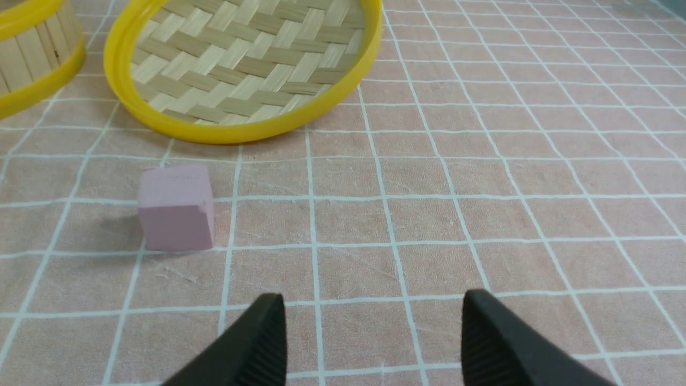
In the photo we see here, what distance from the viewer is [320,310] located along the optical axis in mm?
251

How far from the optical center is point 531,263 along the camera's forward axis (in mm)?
285

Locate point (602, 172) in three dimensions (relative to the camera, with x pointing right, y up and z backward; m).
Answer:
(0.181, 0.021, -0.355)

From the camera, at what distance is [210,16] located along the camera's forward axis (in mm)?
430

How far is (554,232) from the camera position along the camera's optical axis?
0.30 m

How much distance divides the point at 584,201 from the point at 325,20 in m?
0.25

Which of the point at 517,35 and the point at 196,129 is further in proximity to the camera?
the point at 517,35

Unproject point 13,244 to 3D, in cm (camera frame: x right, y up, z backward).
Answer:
(-18.8, -2.4, -26.9)

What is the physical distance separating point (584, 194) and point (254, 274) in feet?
0.75

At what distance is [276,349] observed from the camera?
0.345 ft

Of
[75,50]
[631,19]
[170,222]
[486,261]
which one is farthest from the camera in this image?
[631,19]

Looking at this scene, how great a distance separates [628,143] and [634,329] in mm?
186

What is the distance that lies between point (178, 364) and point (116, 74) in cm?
25.4

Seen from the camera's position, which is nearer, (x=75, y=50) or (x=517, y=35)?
(x=75, y=50)

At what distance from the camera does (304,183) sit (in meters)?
0.32

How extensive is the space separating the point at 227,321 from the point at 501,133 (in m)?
0.26

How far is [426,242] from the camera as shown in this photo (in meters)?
0.29

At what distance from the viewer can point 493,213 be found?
315 millimetres

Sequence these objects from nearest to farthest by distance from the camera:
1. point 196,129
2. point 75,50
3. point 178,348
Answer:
point 178,348 < point 196,129 < point 75,50

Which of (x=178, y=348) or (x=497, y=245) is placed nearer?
(x=178, y=348)

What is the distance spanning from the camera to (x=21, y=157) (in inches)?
12.62

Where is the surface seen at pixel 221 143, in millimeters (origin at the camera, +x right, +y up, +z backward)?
(-93, 41, -343)
